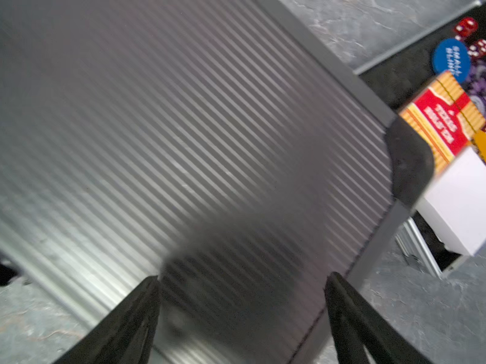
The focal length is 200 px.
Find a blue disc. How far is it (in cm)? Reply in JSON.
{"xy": [450, 57], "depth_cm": 23.0}
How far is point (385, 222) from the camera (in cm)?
12.3
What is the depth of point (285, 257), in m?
0.114
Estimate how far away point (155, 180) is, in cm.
10.8
